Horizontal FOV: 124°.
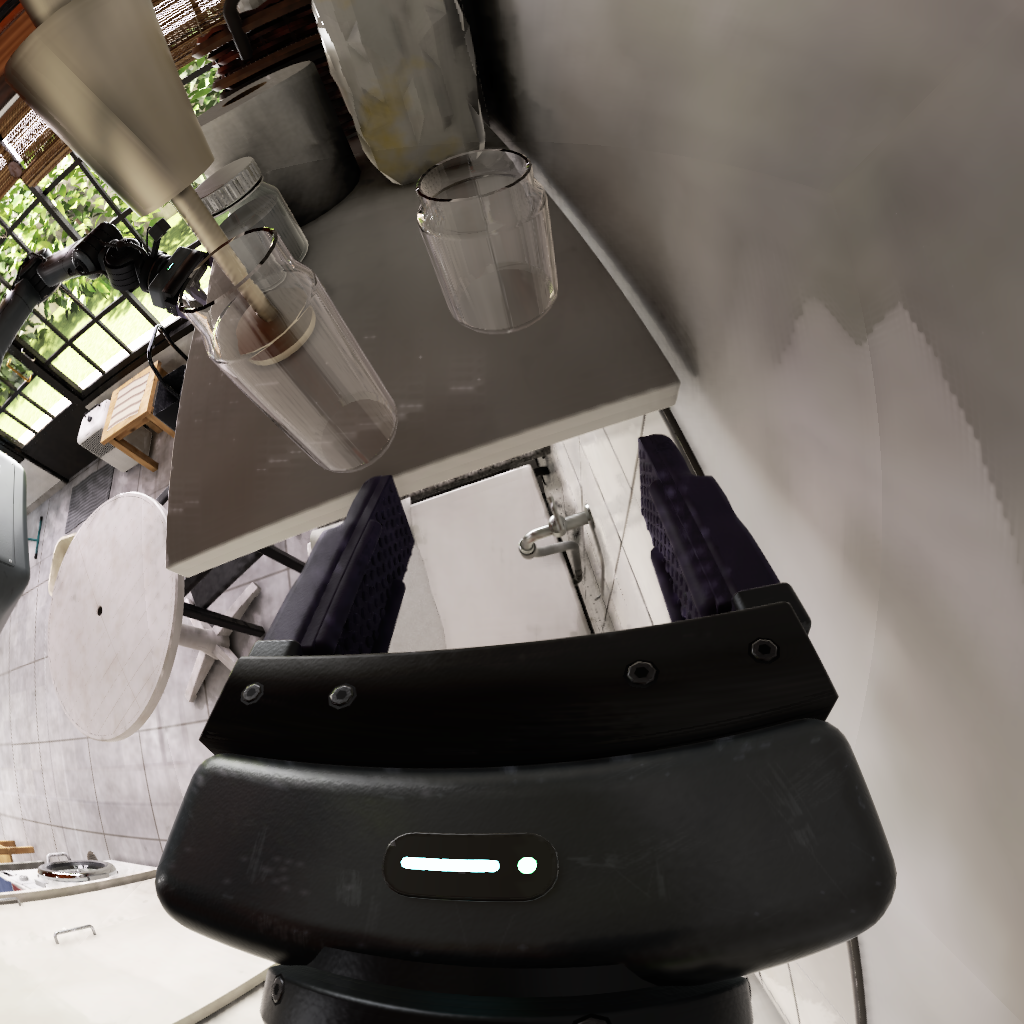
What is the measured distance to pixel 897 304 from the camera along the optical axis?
7.8 centimetres

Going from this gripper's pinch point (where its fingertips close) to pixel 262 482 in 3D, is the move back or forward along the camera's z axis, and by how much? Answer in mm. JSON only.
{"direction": "forward", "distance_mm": 66}

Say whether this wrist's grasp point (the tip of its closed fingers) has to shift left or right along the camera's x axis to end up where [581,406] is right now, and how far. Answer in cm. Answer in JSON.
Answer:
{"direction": "right", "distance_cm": 2.9}

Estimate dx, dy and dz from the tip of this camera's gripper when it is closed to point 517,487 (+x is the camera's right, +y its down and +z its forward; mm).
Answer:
(9, -44, 816)

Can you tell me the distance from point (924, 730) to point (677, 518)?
0.12 metres

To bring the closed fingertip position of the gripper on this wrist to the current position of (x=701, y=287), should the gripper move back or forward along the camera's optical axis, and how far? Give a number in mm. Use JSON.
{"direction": "forward", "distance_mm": 19}

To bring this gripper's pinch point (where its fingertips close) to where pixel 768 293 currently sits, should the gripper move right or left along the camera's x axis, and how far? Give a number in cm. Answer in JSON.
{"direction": "right", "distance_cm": 8.4}

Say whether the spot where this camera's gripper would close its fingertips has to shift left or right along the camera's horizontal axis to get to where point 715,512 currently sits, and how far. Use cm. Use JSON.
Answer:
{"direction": "right", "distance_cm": 4.4}

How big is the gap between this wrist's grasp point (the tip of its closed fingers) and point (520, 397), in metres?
0.07

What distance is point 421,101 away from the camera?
24.2 centimetres

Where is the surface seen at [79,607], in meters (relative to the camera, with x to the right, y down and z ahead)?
(-1.639, 0.362, 1.227)

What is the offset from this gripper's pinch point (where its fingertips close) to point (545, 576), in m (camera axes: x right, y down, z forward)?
(0.061, 0.129, 0.737)

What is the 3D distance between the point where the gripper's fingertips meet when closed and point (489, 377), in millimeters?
88

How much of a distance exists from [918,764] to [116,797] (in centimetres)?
317.7

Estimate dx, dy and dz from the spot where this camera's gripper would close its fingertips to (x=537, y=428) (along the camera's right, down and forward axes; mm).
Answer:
(9, -30, 52)

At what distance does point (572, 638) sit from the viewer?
0.219 feet

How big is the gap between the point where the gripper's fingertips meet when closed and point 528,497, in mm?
804

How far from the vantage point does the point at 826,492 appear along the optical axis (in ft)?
0.45

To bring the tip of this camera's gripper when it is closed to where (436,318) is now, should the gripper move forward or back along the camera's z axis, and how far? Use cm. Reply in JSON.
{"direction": "forward", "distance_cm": 8.8}

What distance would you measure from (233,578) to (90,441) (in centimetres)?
177.7
